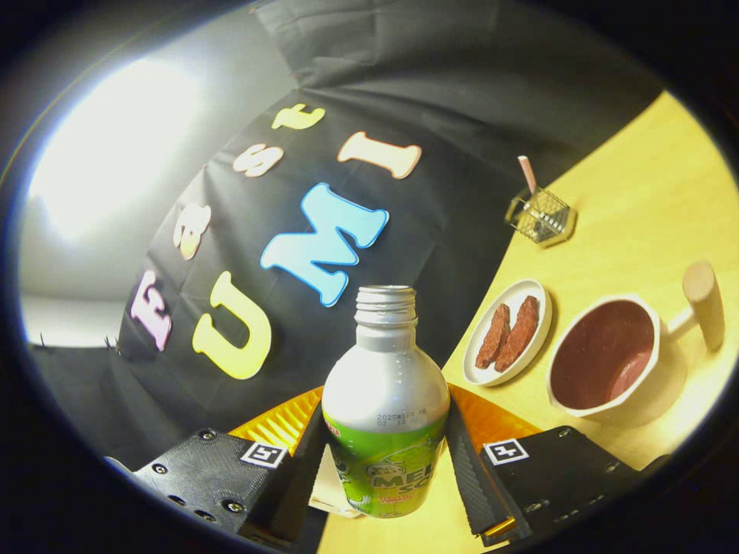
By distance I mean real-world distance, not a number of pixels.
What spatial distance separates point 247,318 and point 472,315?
0.631 metres

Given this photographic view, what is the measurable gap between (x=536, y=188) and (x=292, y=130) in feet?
3.159

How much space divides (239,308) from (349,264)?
369 millimetres

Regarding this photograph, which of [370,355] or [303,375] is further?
[303,375]

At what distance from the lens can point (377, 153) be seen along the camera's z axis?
2.498 ft

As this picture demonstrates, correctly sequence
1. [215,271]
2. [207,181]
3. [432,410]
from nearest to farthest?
1. [432,410]
2. [215,271]
3. [207,181]

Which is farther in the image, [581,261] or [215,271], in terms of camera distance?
[215,271]

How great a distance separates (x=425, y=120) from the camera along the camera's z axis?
29.58 inches

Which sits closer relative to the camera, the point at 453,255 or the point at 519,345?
the point at 519,345

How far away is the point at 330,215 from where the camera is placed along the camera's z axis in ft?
2.359

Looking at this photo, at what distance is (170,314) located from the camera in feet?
2.418

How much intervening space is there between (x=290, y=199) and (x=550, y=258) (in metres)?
0.739

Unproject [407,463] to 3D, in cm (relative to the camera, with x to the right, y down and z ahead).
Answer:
(1.6, 10.2, 8.7)

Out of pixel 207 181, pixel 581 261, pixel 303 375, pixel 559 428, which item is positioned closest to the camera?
pixel 559 428

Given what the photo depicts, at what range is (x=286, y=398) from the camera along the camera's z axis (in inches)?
24.17

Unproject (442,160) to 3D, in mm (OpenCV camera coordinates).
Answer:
(231, -444, 725)

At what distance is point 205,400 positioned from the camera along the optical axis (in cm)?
64.3

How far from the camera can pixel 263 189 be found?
0.786 metres

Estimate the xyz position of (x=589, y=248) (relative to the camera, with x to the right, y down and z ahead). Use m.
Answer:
(0.313, -0.053, 0.258)

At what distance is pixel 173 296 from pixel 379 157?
94.8 centimetres

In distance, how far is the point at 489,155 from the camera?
0.705 m

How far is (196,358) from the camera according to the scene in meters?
0.679

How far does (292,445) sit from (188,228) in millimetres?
1058
